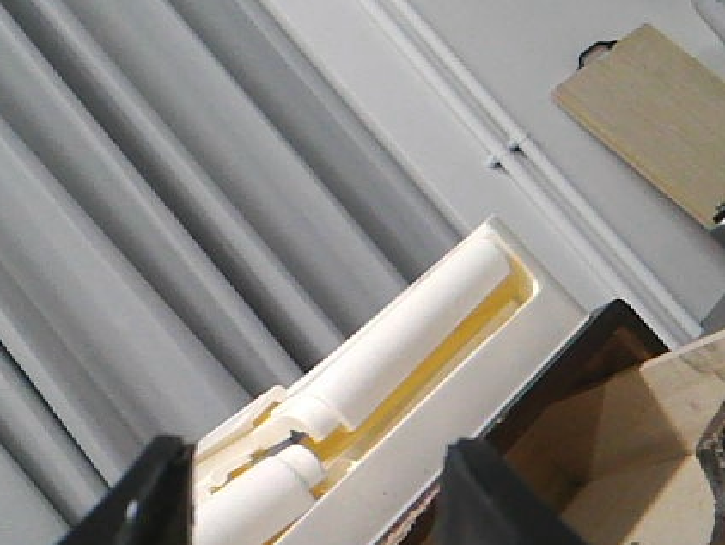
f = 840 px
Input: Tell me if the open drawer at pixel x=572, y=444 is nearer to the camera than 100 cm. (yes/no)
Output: yes
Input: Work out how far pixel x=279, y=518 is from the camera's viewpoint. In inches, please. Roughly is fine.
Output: Close to 13 in.
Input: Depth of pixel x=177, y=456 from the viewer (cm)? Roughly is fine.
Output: Its depth is about 10 cm.
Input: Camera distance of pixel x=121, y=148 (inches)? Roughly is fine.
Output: Maybe 39 in.
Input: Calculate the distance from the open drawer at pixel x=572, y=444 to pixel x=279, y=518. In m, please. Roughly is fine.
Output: It comes to 0.22 m.
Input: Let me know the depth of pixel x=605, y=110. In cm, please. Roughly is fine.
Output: 129 cm, roughly.
